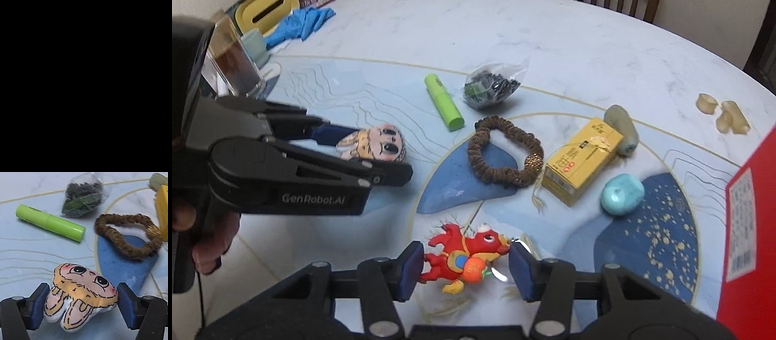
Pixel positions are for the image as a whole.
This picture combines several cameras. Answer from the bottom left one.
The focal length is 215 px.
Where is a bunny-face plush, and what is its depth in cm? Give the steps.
Pixel: (81, 298)
Opposite edges: (49, 291), (111, 309)
Apparent size = √((111 - 49)² + (309 - 291)²) = 65 px
Physical size ≈ 4.2 cm
Distance = focal length × physical size / apparent size = 215 × 4.2 / 65 = 13.9 cm
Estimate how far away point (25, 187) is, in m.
0.28
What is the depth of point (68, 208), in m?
0.24
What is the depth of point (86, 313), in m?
0.12
